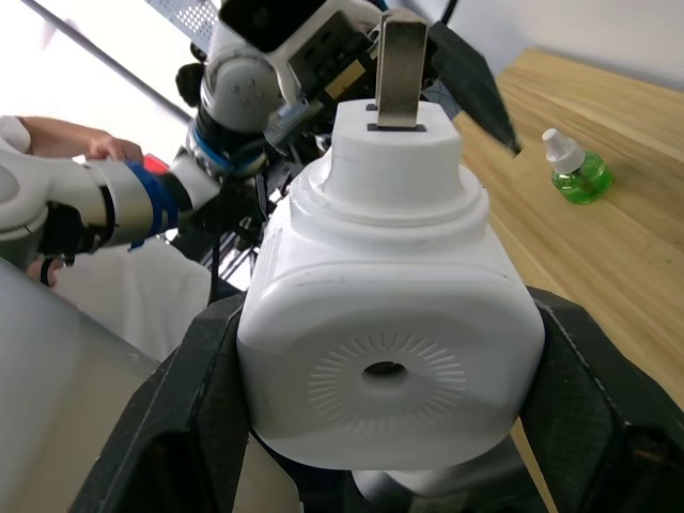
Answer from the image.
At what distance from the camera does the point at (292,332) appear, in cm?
6.9
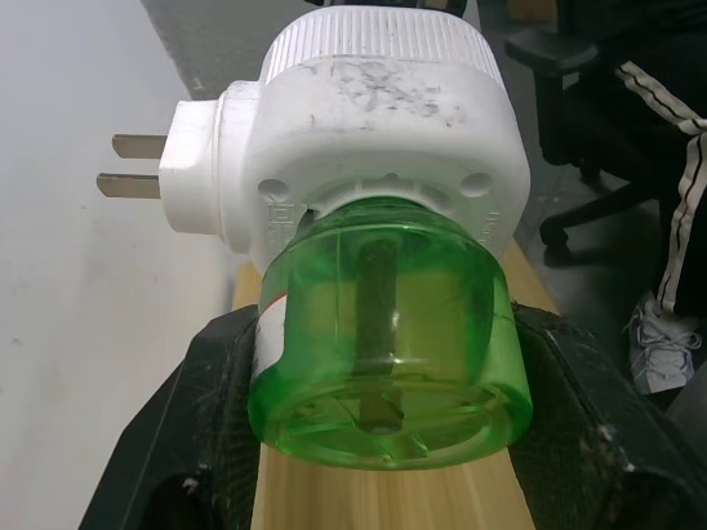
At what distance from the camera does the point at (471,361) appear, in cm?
6.6
